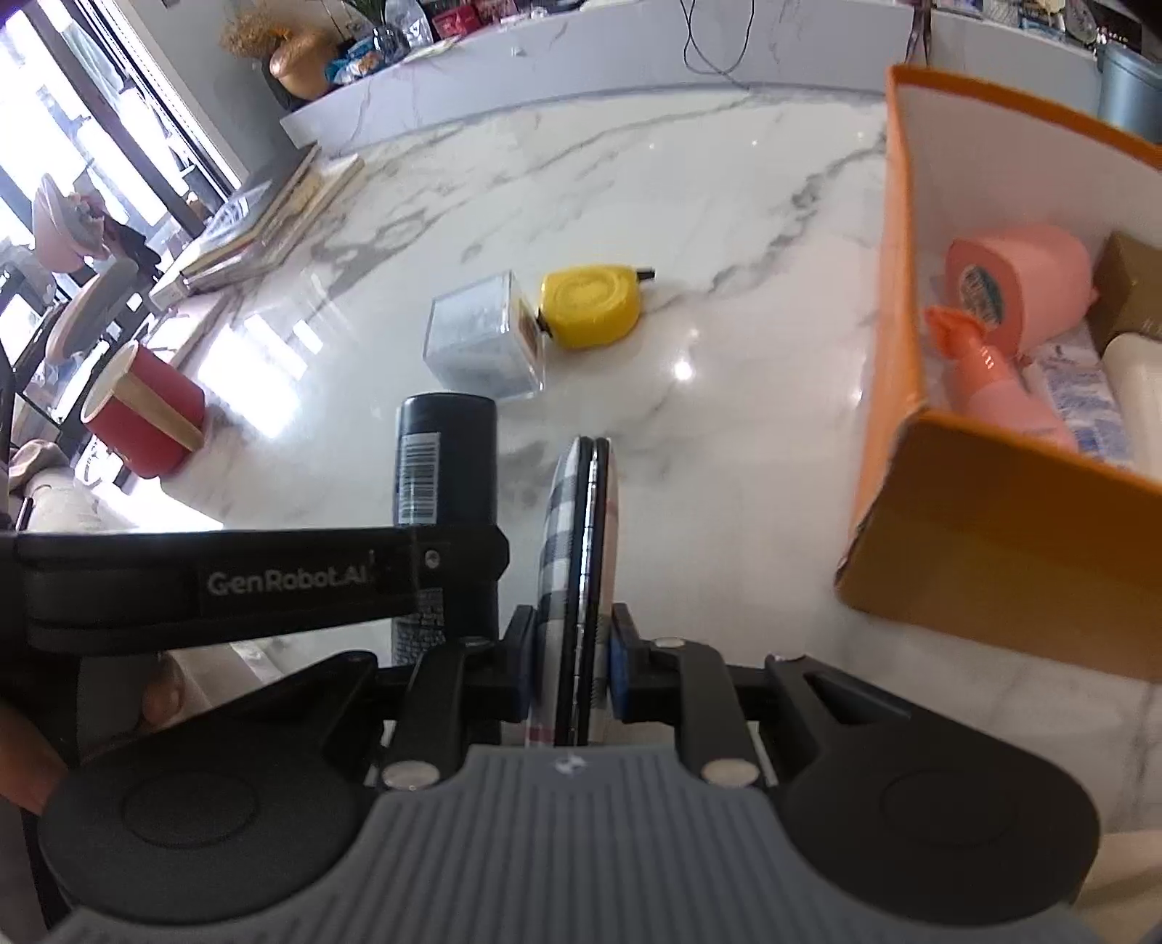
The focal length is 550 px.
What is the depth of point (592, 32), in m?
1.216
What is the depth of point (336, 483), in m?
0.285
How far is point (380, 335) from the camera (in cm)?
34.2
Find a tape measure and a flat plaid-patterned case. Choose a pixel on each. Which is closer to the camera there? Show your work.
Tape measure: at (592, 306), depth ≈ 25.9 cm
Flat plaid-patterned case: at (578, 552), depth ≈ 12.6 cm
Depths: 12.6 < 25.9
Closer: flat plaid-patterned case
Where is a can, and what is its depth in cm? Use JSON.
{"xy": [444, 465], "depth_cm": 17.3}
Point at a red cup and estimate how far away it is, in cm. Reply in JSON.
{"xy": [142, 411], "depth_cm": 29.4}
